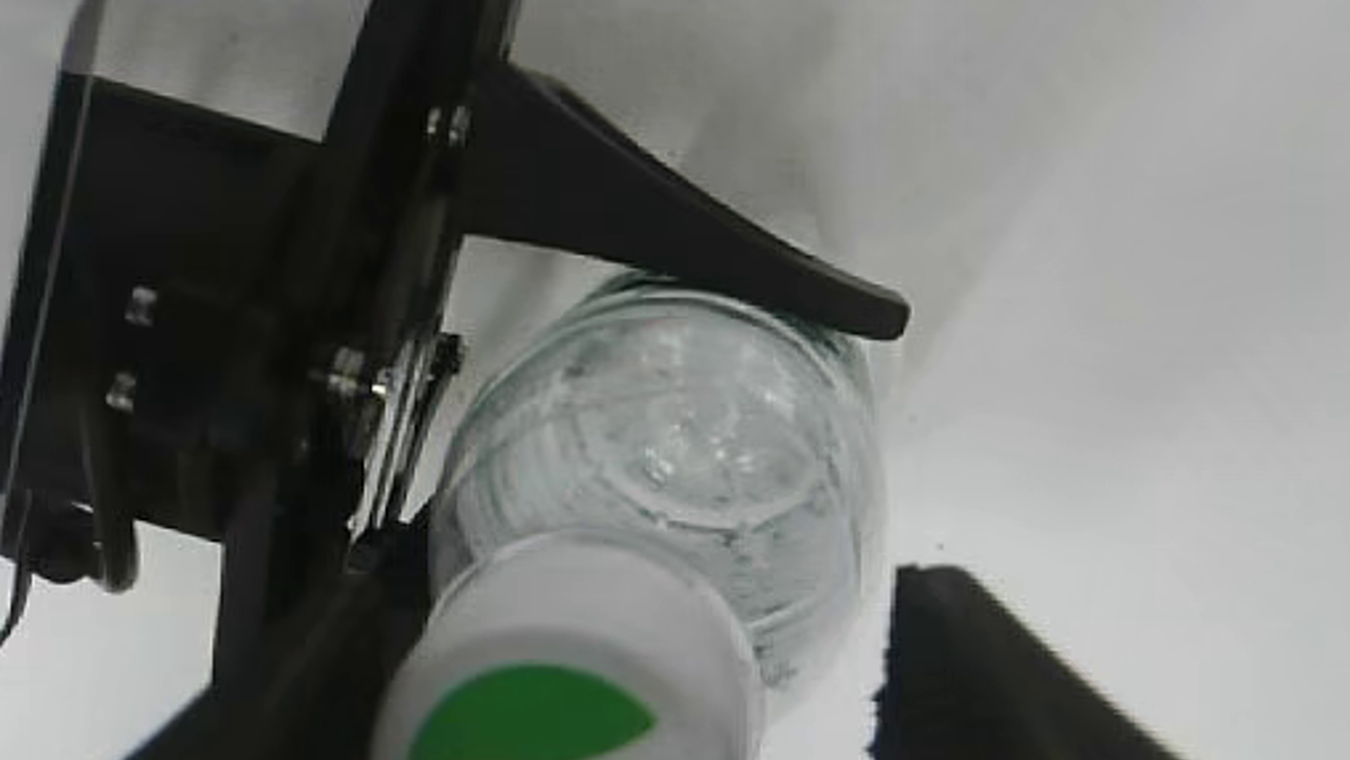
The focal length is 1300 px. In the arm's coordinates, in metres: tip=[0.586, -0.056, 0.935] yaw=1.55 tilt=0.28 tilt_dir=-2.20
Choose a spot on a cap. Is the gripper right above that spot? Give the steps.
Cap: at (570, 745)
Going straight down, the gripper lands at: (639, 671)
Offset right in the picture ≈ -0.003 m
Offset up in the picture ≈ 0.000 m
Picture right, in the arm's axes = (cos(yaw), sin(yaw)) = (cos(1.55), sin(1.55)) = (0.021, 1.000)
Picture up, in the arm's axes = (-sin(yaw), cos(yaw)) = (-1.000, 0.021)
Move = offset right × picture right + offset up × picture up = -0.003 × (0.021, 1.000) + 0.000 × (-1.000, 0.021) = (0.000, -0.003) m
Target = tip + move = (0.586, -0.056) + (0.000, -0.003) = (0.586, -0.059) m
Distance to move = √(0.000² + (-0.003)²) = 0.003 m
Lined up (within 0.02 m)? 0.003 < 0.02, so yes
